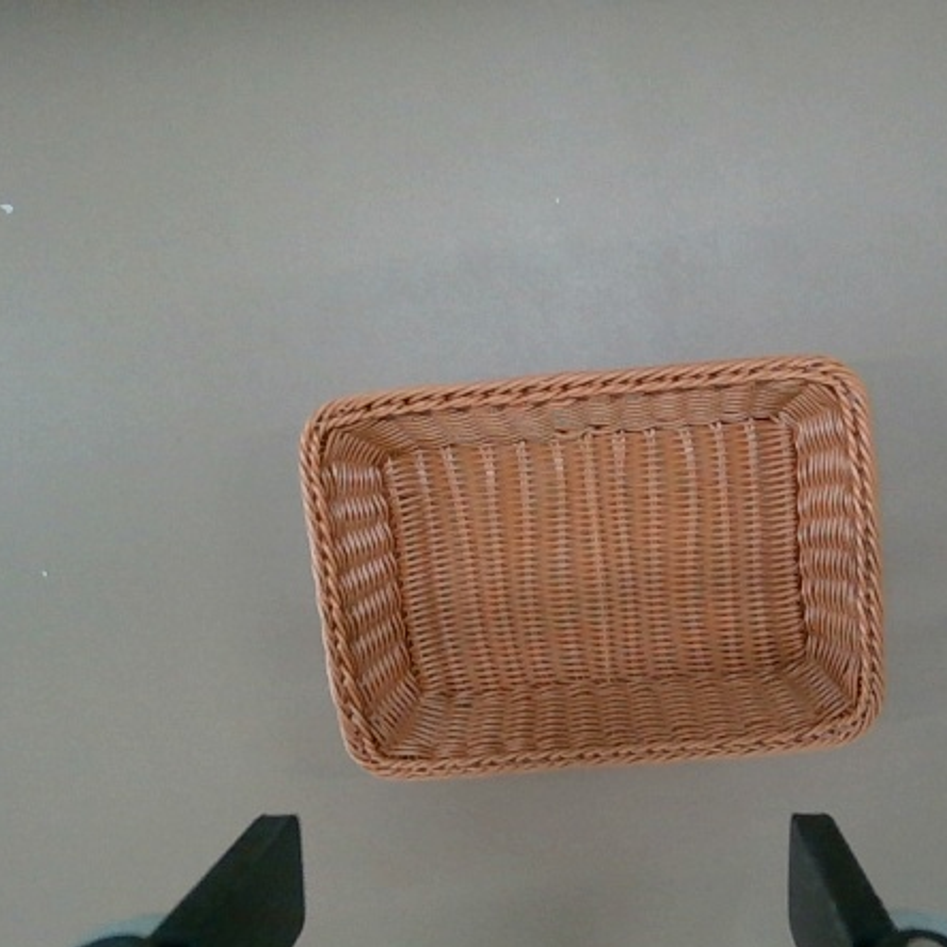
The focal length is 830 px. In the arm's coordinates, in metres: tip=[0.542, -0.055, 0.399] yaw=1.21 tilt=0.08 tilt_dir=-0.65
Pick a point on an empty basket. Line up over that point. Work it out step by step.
Empty basket: at (594, 568)
Where the gripper would land: (598, 515)
Error right in the image: about -0.004 m
Error up in the image: about -0.036 m
Image right, in the arm's axes = (cos(yaw), sin(yaw)) = (cos(1.21), sin(1.21)) = (0.353, 0.936)
Image up, in the arm's axes = (-sin(yaw), cos(yaw)) = (-0.936, 0.353)
Move = error right * image right + error up * image up = -0.004 * (0.353, 0.936) + (-0.036) * (-0.936, 0.353) = (0.032, -0.016) m
Target = tip + move = (0.542, -0.055) + (0.032, -0.016) = (0.574, -0.071) m
Distance to move = sqrt(0.032^2 + (-0.016)^2) = 0.036 m
Lined up already (within 0.02 m)? 0.036 >= 0.02, so no
